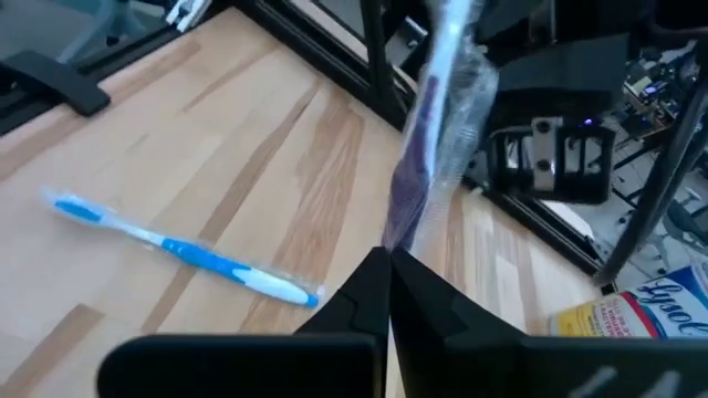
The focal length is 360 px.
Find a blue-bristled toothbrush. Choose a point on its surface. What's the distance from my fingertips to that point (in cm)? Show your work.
Where the fingertips would meet: pixel (389, 261), depth ≈ 10.9 cm
Blue-bristled toothbrush: pixel (86, 211), depth ≈ 21.0 cm
Forward = object depth - fingertip depth = 21.0 - 10.9 = 10.1 cm
Right of the fingertips ≈ -16.9 cm
Down from the fingertips ≈ -1.1 cm
Straight-line distance = √(forward² + right² + down²) = √(10.1² + (-16.9)² + (-1.1)²) = 19.7 cm
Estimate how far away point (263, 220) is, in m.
0.298
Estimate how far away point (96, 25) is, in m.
1.291
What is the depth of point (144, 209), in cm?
24.6
